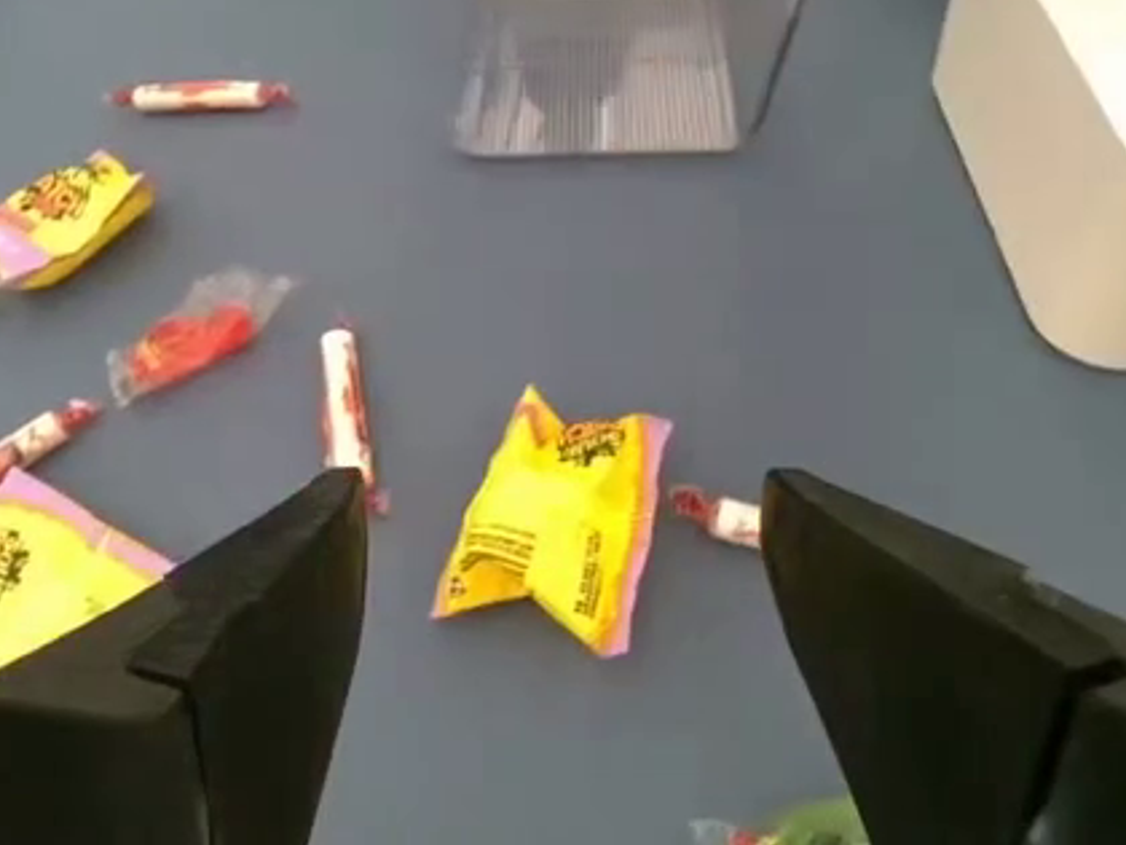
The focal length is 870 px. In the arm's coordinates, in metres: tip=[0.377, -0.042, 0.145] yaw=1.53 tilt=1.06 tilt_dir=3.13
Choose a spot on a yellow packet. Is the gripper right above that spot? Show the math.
Yellow packet: pixel (558, 521)
Going straight down, the gripper lands at: (571, 822)
Error right in the image ~ 0.001 m
Error up in the image ~ 0.071 m
Image right, in the arm's axes = (cos(yaw), sin(yaw)) = (cos(1.53), sin(1.53)) = (0.041, 0.999)
Image up, in the arm's axes = (-sin(yaw), cos(yaw)) = (-0.999, 0.041)
Move = error right * image right + error up * image up = 0.001 * (0.041, 0.999) + 0.071 * (-0.999, 0.041) = (-0.071, 0.004) m
New position = tip + move = (0.377, -0.042) + (-0.071, 0.004) = (0.306, -0.038) m
Length of the move = sqrt((-0.071)**2 + 0.004**2) = 0.071 m
Lined up (within 0.02 m)? 0.071 >= 0.02, so no
